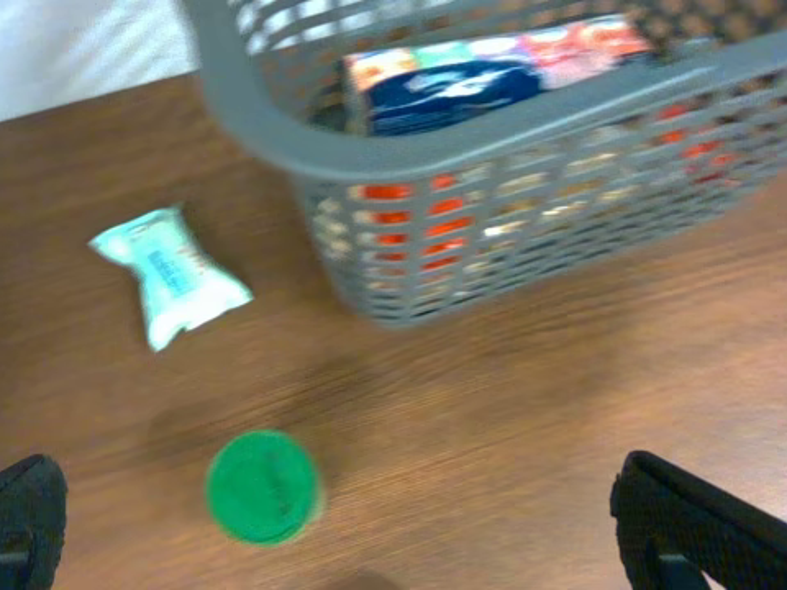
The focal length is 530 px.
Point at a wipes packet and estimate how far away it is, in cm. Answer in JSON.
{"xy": [187, 289], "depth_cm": 44.5}
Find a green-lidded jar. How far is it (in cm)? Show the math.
Position in the image: (264, 482)
Opposite edges: (207, 488), (320, 488)
Span in pixels = 320 − 207 = 113 px
Actual span ≈ 6.8 cm
Depth = focal length × actual span / span in pixels = 530 × 6.8 / 113 = 31.9 cm
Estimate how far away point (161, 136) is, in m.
0.562
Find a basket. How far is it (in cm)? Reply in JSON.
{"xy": [581, 172], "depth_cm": 26.3}
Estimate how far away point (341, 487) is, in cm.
39.8
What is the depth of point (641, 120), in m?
0.228
